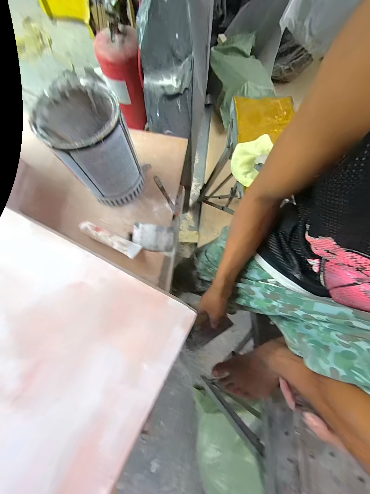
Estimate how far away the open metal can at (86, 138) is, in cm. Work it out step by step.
Opposite edges: (44, 90), (141, 191)
Real span ~ 34.5 cm
Span in pixels = sqrt((141 - 44)**2 + (191 - 90)**2) = 140 px
Focal length ~ 170 px
Depth = focal length * real span / span in pixels = 170 * 34.5 / 140 = 41.9 cm
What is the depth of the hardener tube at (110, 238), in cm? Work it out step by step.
Opposite edges: (79, 224), (138, 253)
Real span ~ 17.3 cm
Span in pixels = sqrt((138 - 79)**2 + (253 - 224)**2) = 66 px
Depth = focal length * real span / span in pixels = 170 * 17.3 / 66 = 44.6 cm
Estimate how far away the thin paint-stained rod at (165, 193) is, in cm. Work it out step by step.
Opposite edges: (154, 176), (177, 215)
Real span ~ 13.7 cm
Span in pixels = sqrt((177 - 154)**2 + (215 - 176)**2) = 45 px
Depth = focal length * real span / span in pixels = 170 * 13.7 / 45 = 51.8 cm
